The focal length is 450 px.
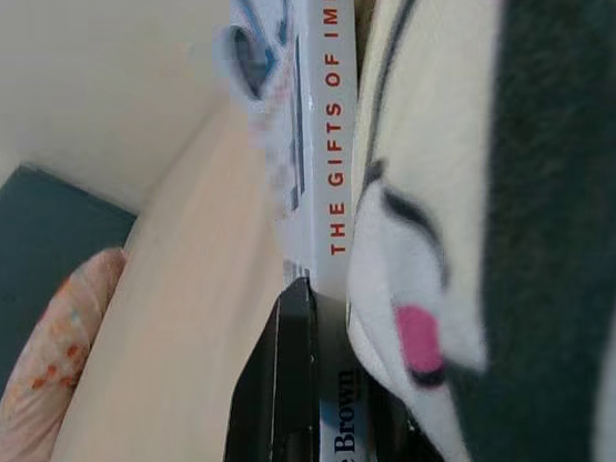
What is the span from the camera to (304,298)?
0.088m

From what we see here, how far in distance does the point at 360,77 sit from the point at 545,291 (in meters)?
0.067

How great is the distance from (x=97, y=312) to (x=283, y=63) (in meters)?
0.914

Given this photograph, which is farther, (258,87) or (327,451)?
(258,87)

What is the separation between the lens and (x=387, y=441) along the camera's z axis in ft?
0.247

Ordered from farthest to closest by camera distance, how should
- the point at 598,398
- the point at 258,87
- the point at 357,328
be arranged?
the point at 258,87
the point at 357,328
the point at 598,398

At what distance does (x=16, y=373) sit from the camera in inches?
34.54

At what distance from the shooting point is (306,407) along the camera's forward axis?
6.8 centimetres

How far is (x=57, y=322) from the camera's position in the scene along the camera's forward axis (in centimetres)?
89.5

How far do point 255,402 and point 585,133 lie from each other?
5.6 centimetres

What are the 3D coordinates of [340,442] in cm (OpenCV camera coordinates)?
(0.6, 3.9, 8.4)

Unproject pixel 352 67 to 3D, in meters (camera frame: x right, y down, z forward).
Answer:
(0.009, -0.035, 0.097)

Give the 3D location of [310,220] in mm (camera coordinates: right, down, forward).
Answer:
(0, -2, 97)

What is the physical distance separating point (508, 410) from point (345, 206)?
5.2 cm

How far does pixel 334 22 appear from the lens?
3.85 inches

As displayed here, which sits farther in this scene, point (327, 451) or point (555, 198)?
point (327, 451)

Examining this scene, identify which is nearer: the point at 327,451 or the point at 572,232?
the point at 572,232

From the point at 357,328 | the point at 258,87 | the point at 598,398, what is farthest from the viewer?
the point at 258,87

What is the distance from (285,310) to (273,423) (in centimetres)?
2.3

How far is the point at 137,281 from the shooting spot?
80.2 cm

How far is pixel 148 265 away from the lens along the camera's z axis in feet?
2.524

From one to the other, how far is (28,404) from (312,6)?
1.006 m

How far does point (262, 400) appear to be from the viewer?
0.069 metres
